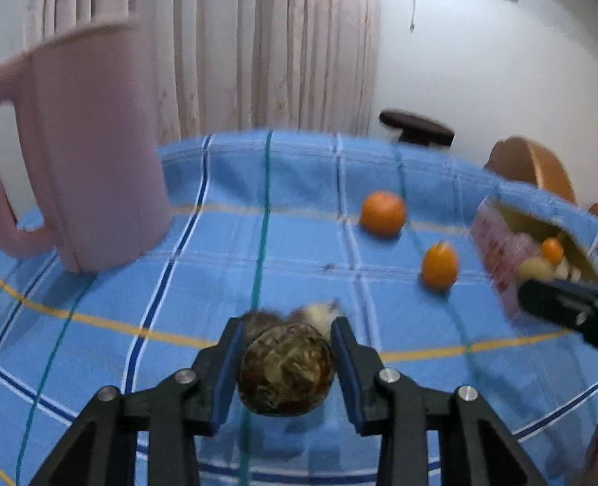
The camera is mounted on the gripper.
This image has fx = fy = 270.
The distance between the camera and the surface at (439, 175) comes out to two hundred ninety-six millimetres.
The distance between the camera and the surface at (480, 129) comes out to one thousand eight hundred thirty-three millimetres.
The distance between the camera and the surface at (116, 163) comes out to one hundred seventy millimetres.
